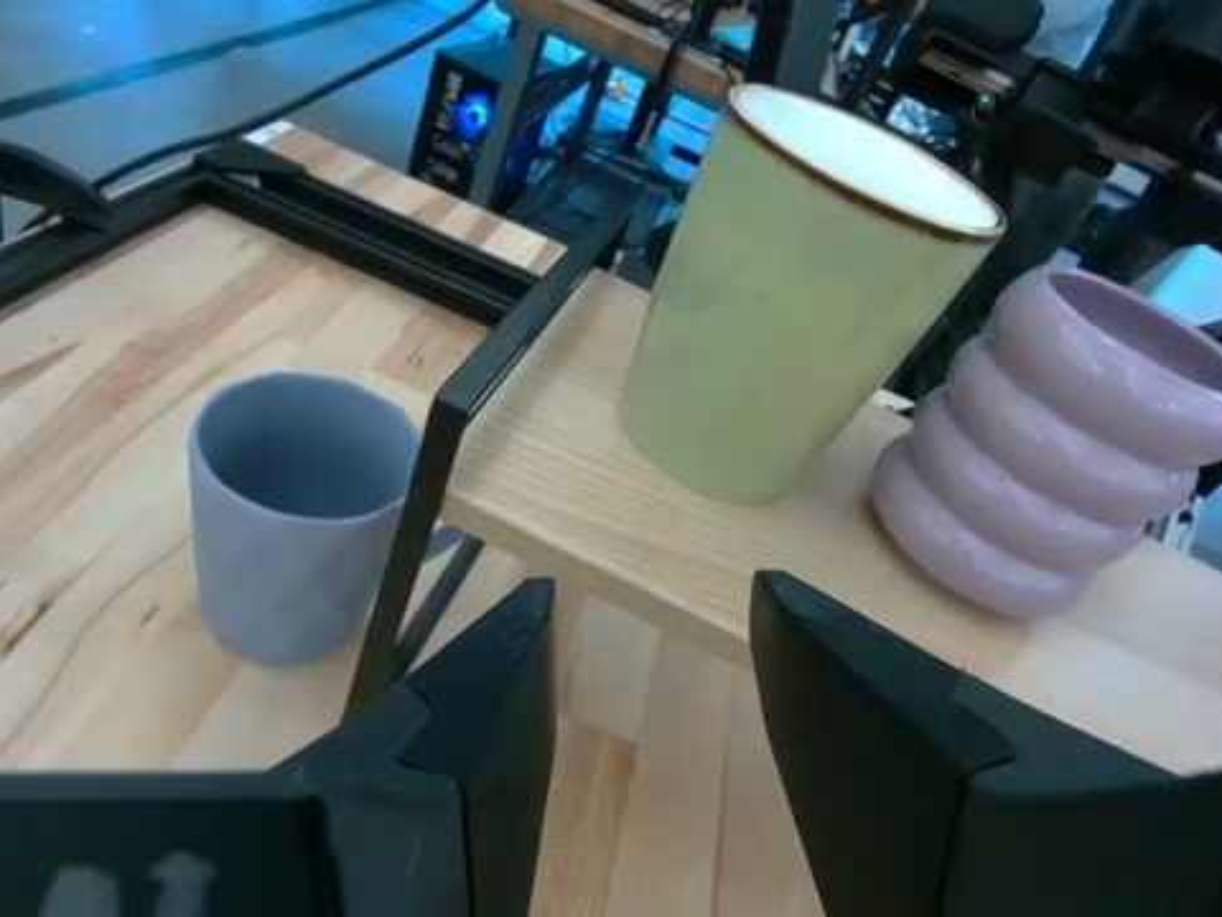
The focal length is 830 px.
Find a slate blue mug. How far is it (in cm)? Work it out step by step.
Position in the image: (304, 444)
Edges: (249, 658), (320, 376)
Size in the image = √((320 − 249)² + (658 − 376)²) = 291 px
Physical size ≈ 12.1 cm
Depth = focal length × physical size ÷ size in the image = 830 × 12.1 ÷ 291 = 34.5 cm
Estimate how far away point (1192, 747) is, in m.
0.288
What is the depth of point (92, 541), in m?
0.363
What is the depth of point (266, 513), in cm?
28.3
